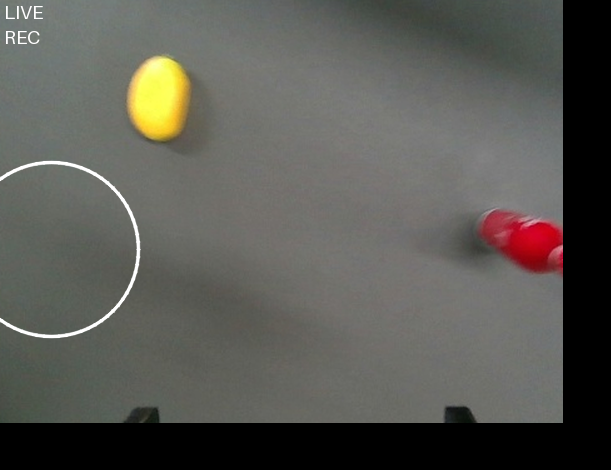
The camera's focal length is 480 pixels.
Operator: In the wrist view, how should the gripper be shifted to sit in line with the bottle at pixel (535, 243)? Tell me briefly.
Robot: The move is 19.0 centimetres to the right and 2.5 centimetres up.
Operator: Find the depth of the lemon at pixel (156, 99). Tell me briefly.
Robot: Estimated at 47.9 centimetres.
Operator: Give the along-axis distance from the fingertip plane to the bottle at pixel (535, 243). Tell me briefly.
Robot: 27.1 centimetres along the approach axis.
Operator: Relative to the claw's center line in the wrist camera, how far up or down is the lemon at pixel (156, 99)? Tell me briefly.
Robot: Roughly 16.0 centimetres up.
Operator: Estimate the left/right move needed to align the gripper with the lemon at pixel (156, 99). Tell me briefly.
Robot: My estimate is 16.2 centimetres to the left.
